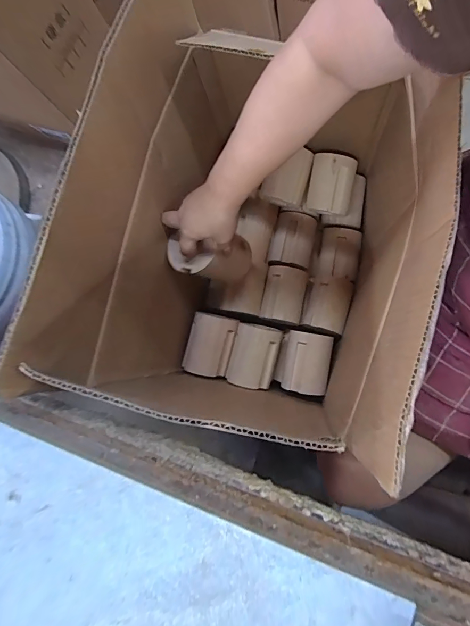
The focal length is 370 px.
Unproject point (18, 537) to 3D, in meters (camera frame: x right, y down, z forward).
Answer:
(-0.130, 0.137, 0.293)

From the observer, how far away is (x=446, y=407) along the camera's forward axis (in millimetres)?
350

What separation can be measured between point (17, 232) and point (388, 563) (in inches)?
27.89

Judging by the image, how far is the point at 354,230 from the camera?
2.176 feet

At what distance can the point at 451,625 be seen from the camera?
0.245 metres

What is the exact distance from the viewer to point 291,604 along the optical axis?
25.5 centimetres

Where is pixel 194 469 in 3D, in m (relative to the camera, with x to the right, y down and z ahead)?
(-0.023, 0.113, 0.313)

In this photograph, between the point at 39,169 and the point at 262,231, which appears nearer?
the point at 262,231

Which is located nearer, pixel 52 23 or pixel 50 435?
pixel 50 435

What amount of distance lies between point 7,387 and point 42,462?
0.058m

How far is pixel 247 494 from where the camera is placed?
298 millimetres

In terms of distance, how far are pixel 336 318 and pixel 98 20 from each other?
87.2 cm

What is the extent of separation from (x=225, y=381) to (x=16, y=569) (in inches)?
15.65

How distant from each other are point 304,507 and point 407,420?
0.370 ft

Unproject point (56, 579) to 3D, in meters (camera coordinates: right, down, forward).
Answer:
(-0.104, 0.161, 0.286)

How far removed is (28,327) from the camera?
0.309 metres

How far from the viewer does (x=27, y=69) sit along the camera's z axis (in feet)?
2.541

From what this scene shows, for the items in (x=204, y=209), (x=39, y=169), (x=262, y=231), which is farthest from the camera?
(x=39, y=169)

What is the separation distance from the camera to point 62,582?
285 mm

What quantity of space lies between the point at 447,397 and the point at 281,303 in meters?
0.358

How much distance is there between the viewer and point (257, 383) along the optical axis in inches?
25.50

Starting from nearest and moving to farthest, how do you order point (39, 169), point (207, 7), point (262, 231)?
1. point (262, 231)
2. point (207, 7)
3. point (39, 169)

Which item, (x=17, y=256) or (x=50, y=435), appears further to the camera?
(x=17, y=256)
